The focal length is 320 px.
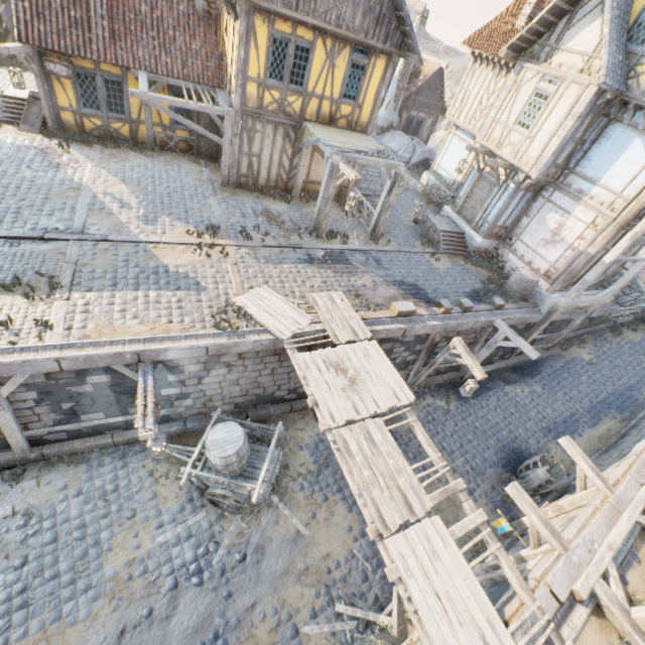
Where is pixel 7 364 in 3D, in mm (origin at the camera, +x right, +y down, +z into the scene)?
(-6020, 799, 6164)

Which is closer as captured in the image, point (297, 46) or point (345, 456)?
point (345, 456)

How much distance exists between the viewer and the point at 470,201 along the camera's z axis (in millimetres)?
15461

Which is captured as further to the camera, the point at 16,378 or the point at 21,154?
the point at 21,154

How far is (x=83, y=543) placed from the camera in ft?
23.4

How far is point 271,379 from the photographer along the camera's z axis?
9.62m

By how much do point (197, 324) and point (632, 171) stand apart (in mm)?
14564

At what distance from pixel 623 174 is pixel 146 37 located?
17902 mm

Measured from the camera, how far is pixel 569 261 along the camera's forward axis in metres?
12.5

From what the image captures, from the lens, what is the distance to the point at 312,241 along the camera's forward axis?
41.0 feet

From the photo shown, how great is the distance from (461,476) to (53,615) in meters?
10.9

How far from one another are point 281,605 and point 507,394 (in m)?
11.6

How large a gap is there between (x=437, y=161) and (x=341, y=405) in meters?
18.5

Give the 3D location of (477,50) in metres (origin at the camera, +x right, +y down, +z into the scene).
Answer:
(7.61, -13.36, 15.86)

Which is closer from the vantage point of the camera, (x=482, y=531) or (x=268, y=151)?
(x=482, y=531)

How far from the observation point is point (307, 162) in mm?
14211

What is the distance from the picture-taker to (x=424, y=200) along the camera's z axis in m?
19.6

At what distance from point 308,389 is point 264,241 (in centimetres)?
631

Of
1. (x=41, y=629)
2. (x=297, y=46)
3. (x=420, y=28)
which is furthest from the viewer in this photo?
(x=420, y=28)

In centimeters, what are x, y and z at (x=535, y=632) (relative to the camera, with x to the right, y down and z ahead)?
(349, 507, 527)

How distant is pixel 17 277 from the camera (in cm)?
740

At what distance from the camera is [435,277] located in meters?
13.1

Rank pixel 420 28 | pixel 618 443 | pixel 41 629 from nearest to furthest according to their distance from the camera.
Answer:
pixel 41 629
pixel 618 443
pixel 420 28
